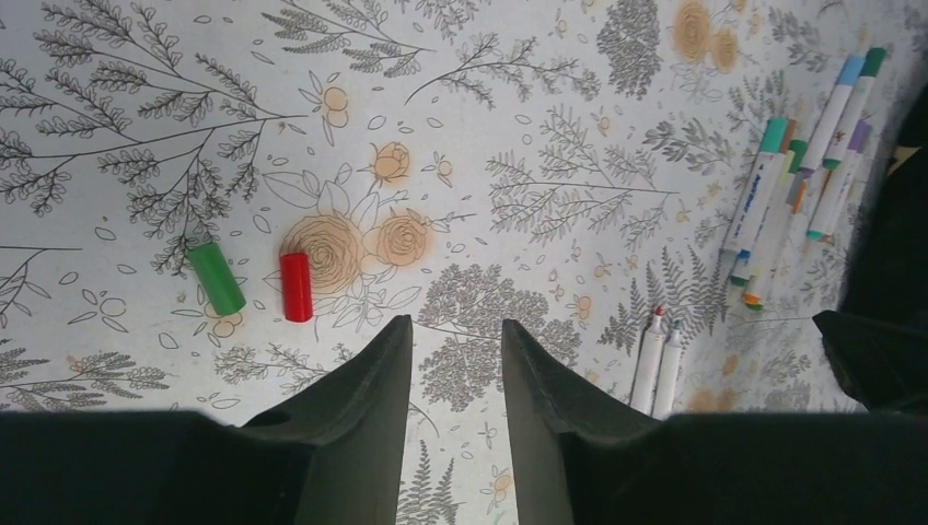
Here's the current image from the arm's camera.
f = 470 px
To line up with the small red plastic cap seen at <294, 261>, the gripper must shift left.
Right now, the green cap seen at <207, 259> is 115mm from the gripper tips.
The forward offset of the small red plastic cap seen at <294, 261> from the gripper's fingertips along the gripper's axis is 55mm.
